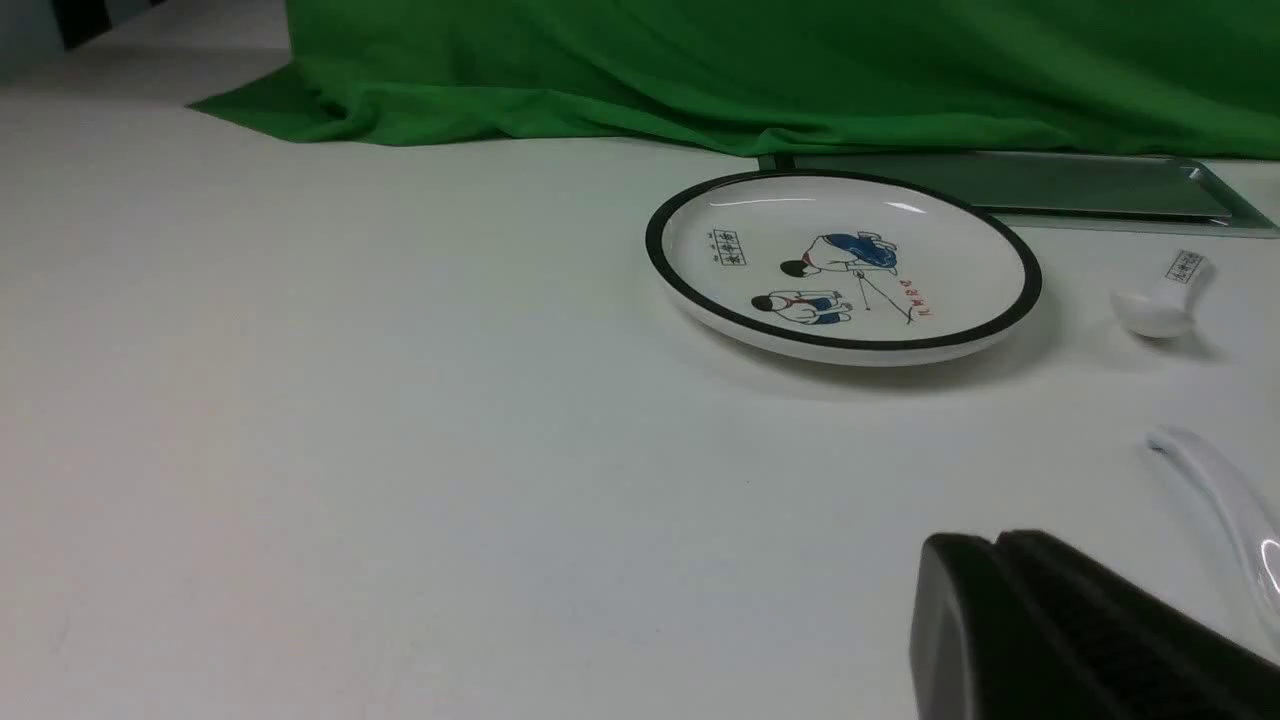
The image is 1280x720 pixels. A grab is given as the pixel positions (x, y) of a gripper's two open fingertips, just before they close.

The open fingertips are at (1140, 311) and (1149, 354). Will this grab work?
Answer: Yes

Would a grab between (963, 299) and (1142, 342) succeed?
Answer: No

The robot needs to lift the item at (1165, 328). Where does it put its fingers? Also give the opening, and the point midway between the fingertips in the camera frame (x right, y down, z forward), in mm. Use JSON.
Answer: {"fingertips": [[1053, 310], [1240, 353]], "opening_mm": 80, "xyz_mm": [234, -19, 423]}

